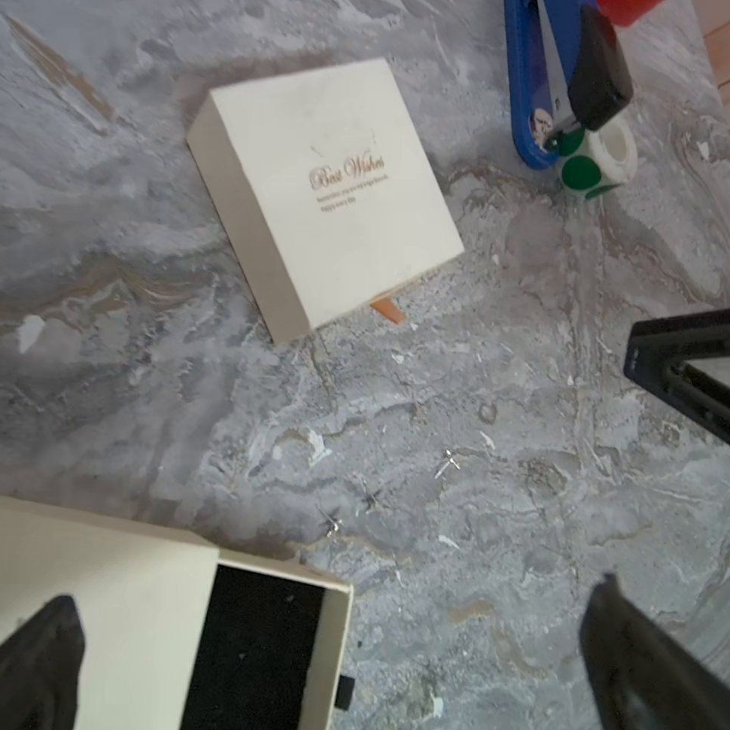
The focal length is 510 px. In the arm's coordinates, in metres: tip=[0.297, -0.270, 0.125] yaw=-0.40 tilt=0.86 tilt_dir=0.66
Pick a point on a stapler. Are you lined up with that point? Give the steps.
Stapler: at (563, 47)
Where the gripper would land, going straight down: (216, 552)
Offset right in the picture ≈ 0.194 m
Offset up in the picture ≈ 0.248 m
Picture right, in the arm's axes = (cos(yaw), sin(yaw)) = (cos(-0.40), sin(-0.40)) = (0.921, -0.389)
Picture up, in the arm's axes = (-sin(yaw), cos(yaw)) = (0.389, 0.921)
Move = offset right * picture right + offset up * picture up = 0.194 * (0.921, -0.389) + 0.248 * (0.389, 0.921) = (0.275, 0.153) m
Target = tip + move = (0.297, -0.270) + (0.275, 0.153) = (0.572, -0.117) m
Distance to move = sqrt(0.275^2 + 0.153^2) = 0.315 m
Lined up (within 0.02 m)? 0.315 >= 0.02, so no
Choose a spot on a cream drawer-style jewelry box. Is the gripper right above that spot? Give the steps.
Cream drawer-style jewelry box: at (307, 151)
Where the gripper would land, going straight down: (216, 552)
Offset right in the picture ≈ 0.027 m
Offset up in the picture ≈ 0.135 m
Picture right, in the arm's axes = (cos(yaw), sin(yaw)) = (cos(-0.40), sin(-0.40)) = (0.921, -0.389)
Picture up, in the arm's axes = (-sin(yaw), cos(yaw)) = (0.389, 0.921)
Move = offset right * picture right + offset up * picture up = 0.027 * (0.921, -0.389) + 0.135 * (0.389, 0.921) = (0.077, 0.114) m
Target = tip + move = (0.297, -0.270) + (0.077, 0.114) = (0.374, -0.156) m
Distance to move = sqrt(0.077^2 + 0.114^2) = 0.138 m
Lined up (within 0.02 m)? 0.138 >= 0.02, so no
